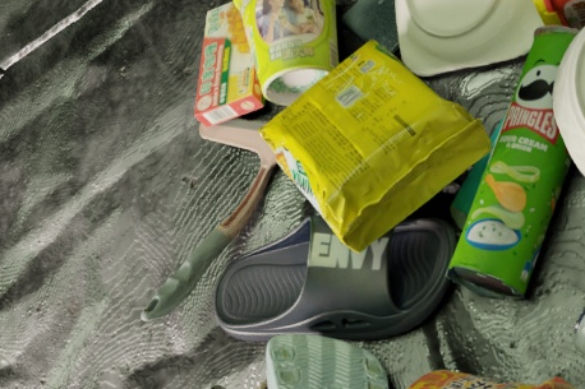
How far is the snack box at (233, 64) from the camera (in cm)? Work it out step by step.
Edges: (208, 11), (232, 119)
Actual size across the view ≈ 12.3 cm
Size in the image = √((232 − 208)² + (119 − 11)²) = 111 px
Focal length ≈ 1170 px
Distance from the camera = focal length × actual size / size in the image = 1170 × 12.3 / 111 = 129.6 cm
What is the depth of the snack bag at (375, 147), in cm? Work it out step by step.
Edges: (319, 215), (457, 103)
Actual size across the view ≈ 16.2 cm
Size in the image = √((457 − 319)² + (215 − 103)²) = 178 px
Distance from the camera = focal length × actual size / size in the image = 1170 × 16.2 / 178 = 106.5 cm
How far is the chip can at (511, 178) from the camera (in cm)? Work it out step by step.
Edges: (567, 27), (477, 287)
Actual size across the view ≈ 23.8 cm
Size in the image = √((567 − 477)² + (287 − 27)²) = 275 px
Distance from the camera = focal length × actual size / size in the image = 1170 × 23.8 / 275 = 101.3 cm
